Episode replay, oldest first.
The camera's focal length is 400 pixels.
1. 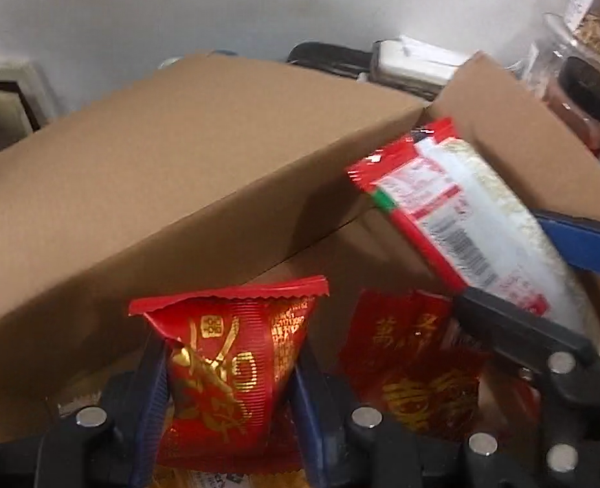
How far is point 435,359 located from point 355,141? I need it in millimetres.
95
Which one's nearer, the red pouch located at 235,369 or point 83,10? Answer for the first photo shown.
red pouch located at 235,369
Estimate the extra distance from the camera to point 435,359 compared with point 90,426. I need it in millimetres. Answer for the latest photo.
87
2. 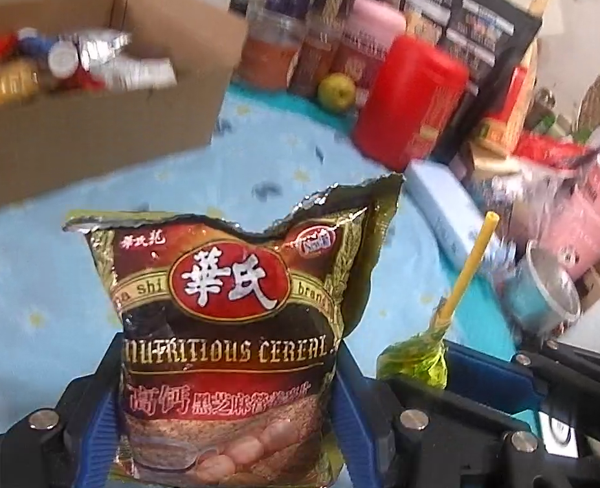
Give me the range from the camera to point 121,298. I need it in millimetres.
80
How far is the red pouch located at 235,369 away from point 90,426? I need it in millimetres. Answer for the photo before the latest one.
39
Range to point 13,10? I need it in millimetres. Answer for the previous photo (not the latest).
390
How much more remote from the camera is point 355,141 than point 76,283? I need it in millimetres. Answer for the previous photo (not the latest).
46
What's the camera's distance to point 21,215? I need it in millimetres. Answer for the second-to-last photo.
155
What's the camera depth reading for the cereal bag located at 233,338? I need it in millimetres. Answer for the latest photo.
85
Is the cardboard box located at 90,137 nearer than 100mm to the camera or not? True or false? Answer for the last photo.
False
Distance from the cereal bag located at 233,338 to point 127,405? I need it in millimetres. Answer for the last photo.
30
